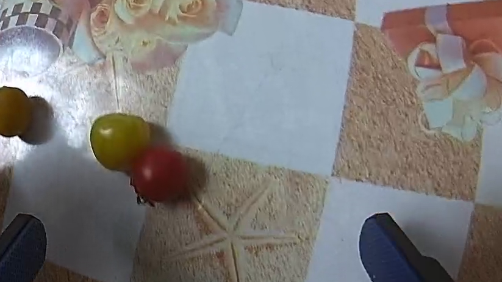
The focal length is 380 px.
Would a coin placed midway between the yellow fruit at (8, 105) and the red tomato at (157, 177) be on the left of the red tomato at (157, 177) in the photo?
yes
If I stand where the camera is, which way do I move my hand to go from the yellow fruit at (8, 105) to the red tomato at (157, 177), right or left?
right
